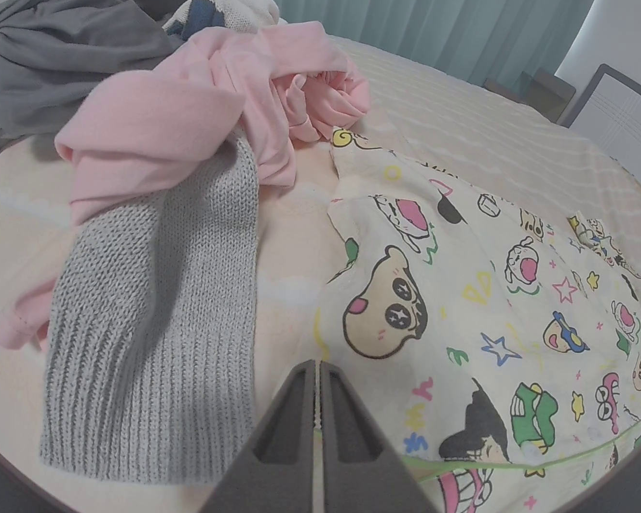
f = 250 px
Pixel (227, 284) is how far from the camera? Somewhere near 11.6 cm.
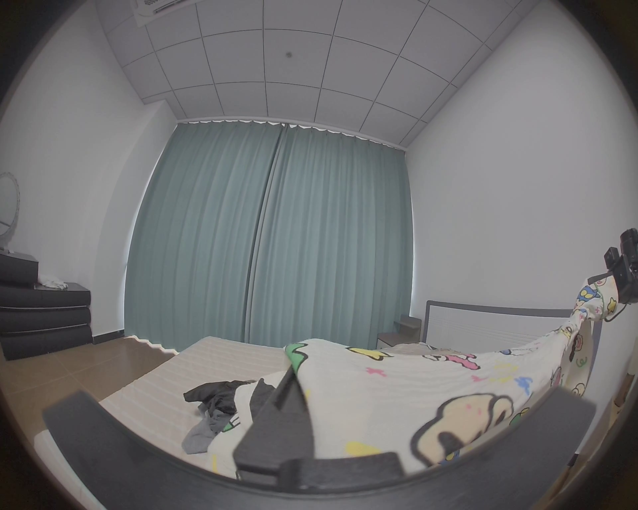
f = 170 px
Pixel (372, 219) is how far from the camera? Somewhere near 183.8 cm.
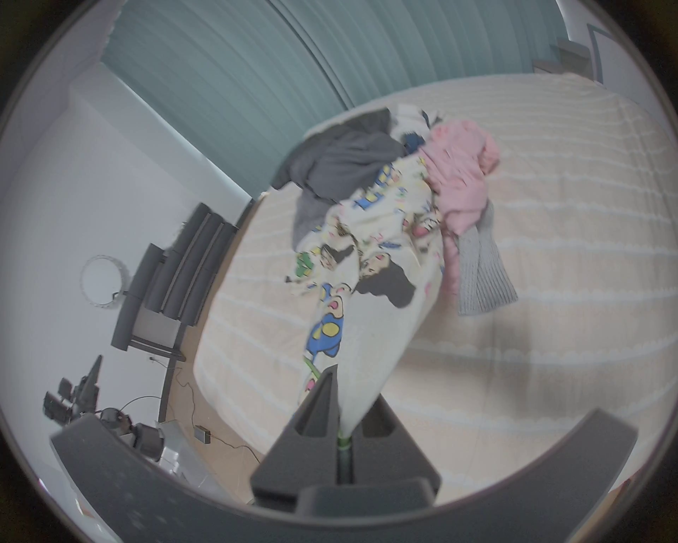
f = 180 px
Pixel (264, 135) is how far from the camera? Somewhere near 135.3 cm.
